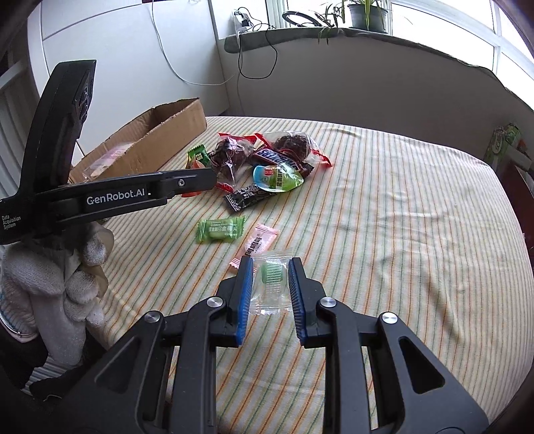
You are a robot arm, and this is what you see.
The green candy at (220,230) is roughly 2.2 centimeters across.
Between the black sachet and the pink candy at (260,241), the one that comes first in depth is the pink candy.
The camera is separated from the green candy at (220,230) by 18.5 centimeters.
